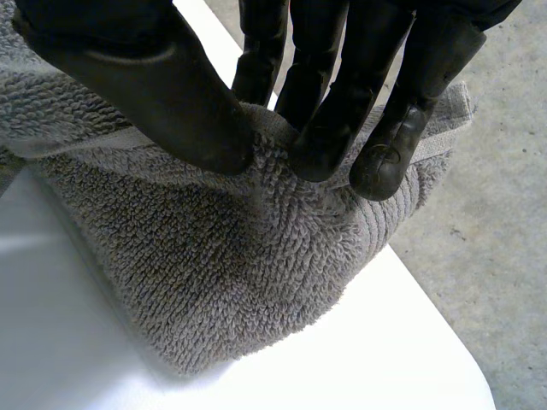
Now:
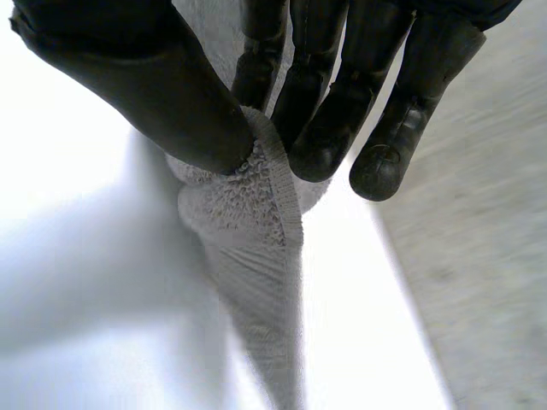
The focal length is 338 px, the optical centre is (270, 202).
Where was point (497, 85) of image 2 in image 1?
out of view
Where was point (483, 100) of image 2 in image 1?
out of view
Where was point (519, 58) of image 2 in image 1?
out of view
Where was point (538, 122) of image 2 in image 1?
out of view
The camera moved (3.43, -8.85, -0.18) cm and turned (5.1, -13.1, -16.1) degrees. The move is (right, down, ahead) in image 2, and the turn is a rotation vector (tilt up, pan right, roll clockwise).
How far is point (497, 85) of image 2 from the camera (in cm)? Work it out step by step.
Same point in image 1: out of view, so can't triangulate
Estimated depth ≈ 54.3 cm
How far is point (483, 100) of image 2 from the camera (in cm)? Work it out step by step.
Same point in image 1: out of view, so can't triangulate
Estimated depth ≈ 55.4 cm
